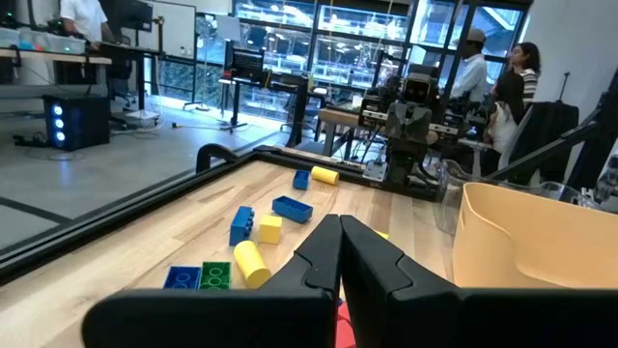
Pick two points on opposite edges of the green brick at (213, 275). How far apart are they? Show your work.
True size ≈ 2.6 cm
Opposite edges: (201, 275), (229, 275)
Size in pixels = 229 - 201 = 28 px
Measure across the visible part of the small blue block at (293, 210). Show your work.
True size ≈ 5.8 cm
Opposite edges: (274, 202), (310, 217)
Size in pixels = √((310 - 274)² + (217 - 202)²) = 39 px
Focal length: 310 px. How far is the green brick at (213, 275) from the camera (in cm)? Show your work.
Depth = focal length · true size / size in pixels = 310 · 2.6 / 28 = 28.8 cm
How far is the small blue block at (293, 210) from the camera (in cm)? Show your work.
Depth = focal length · true size / size in pixels = 310 · 5.8 / 39 = 46.1 cm
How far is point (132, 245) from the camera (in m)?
0.352
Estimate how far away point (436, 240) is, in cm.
46.4
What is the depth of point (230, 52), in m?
3.481
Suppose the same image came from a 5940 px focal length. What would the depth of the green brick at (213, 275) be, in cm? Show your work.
Depth = focal length · true size / size in pixels = 5940 · 2.6 / 28 = 551.6 cm
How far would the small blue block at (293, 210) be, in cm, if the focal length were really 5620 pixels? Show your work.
Depth = focal length · true size / size in pixels = 5620 · 5.8 / 39 = 835.8 cm
